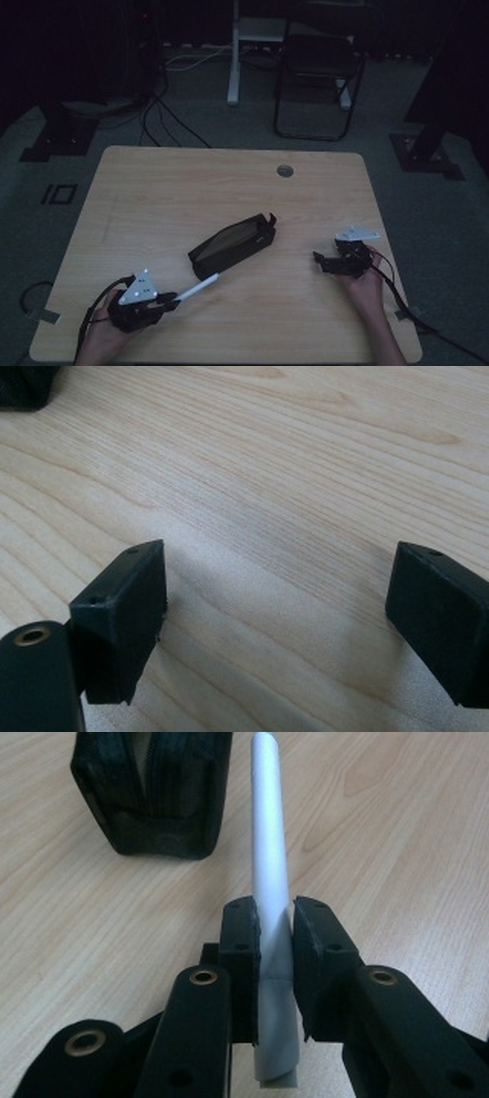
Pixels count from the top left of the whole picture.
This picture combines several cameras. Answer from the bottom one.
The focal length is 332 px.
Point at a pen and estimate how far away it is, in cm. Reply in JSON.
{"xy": [269, 847], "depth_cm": 12.1}
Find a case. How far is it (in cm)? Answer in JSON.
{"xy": [153, 792], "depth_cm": 14.2}
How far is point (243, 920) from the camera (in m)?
0.092
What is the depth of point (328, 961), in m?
0.076
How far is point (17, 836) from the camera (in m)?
0.187
